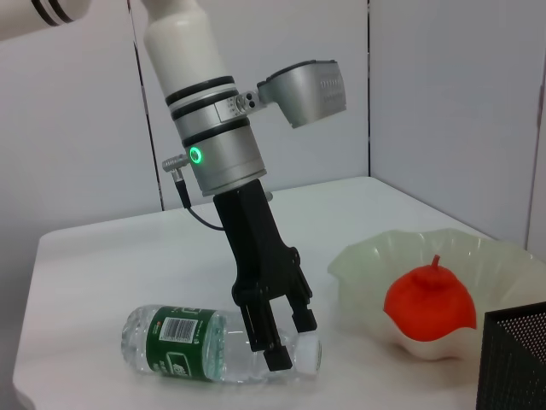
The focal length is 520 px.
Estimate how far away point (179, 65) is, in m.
0.361
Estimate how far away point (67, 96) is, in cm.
80.2
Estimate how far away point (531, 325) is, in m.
0.361
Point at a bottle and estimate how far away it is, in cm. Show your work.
Pixel: (218, 345)
Opposite edges: (122, 338), (321, 355)
Span in the image = √((321 - 122)² + (355 - 338)²) = 200 px
True span ≈ 18.2 cm
Distance from the camera = focal length · true span / span in the image = 520 · 18.2 / 200 = 47.3 cm
